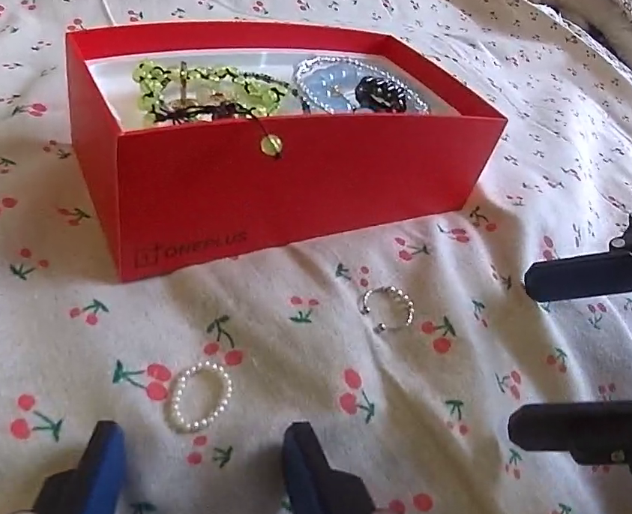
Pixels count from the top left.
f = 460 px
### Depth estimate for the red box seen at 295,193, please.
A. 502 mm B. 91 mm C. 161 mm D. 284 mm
C

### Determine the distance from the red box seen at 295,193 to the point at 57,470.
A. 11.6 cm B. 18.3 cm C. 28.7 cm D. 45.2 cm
A

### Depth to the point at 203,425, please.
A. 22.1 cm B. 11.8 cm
B

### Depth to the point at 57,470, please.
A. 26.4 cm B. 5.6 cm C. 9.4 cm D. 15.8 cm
C

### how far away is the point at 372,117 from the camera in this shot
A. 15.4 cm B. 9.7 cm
A

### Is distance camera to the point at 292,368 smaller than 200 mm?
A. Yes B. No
A

